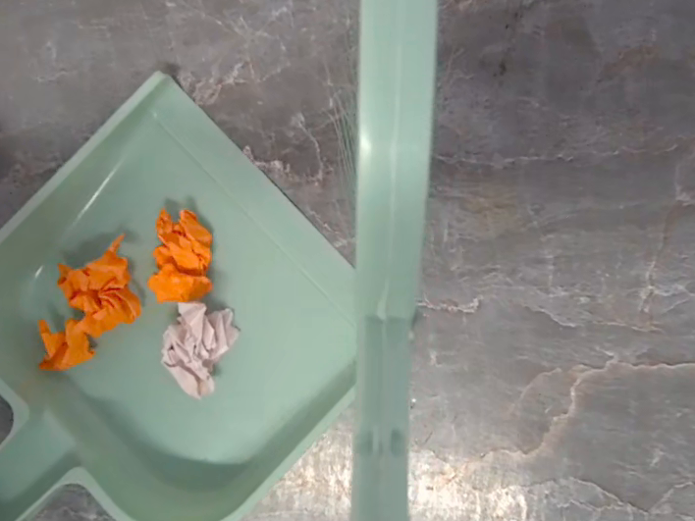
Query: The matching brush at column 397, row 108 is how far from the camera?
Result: 9 centimeters
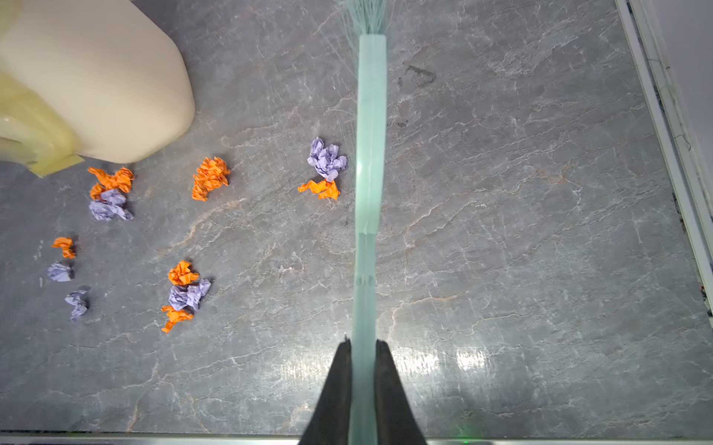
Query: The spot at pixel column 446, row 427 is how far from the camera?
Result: 28 centimeters
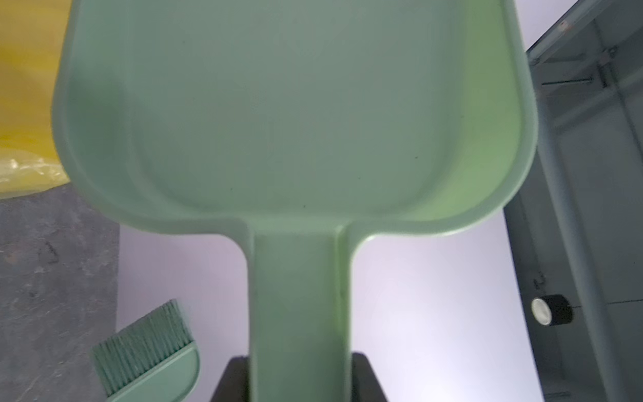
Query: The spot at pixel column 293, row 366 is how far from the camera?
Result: 8 centimeters
